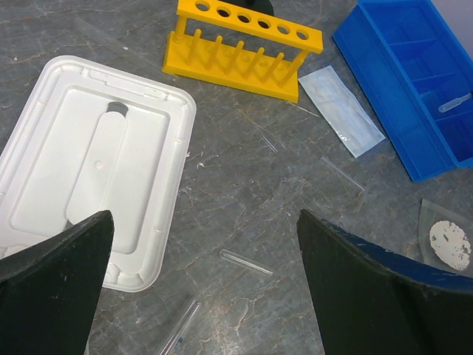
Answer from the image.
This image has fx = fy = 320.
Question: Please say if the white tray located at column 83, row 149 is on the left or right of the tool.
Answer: left

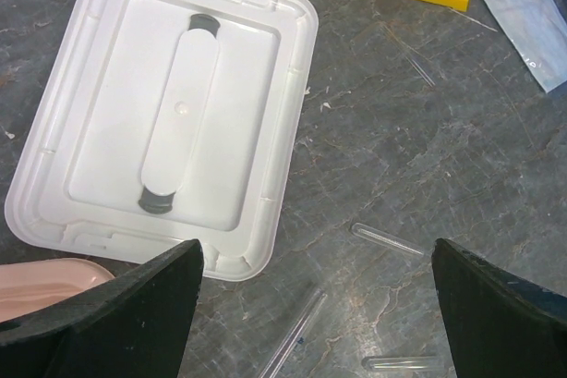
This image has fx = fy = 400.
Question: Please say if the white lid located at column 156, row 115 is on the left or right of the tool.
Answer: left

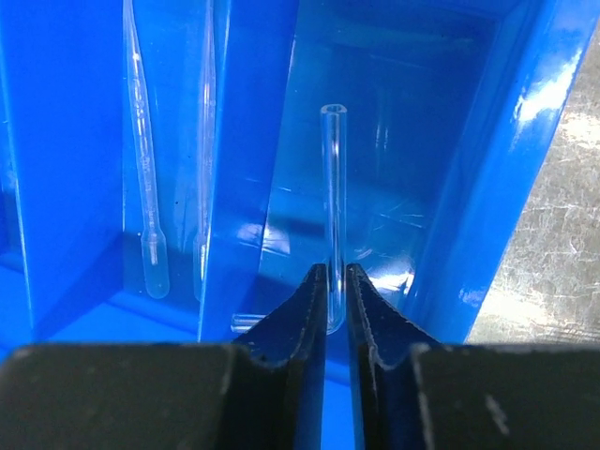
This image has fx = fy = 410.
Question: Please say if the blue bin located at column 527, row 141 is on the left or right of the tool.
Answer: right

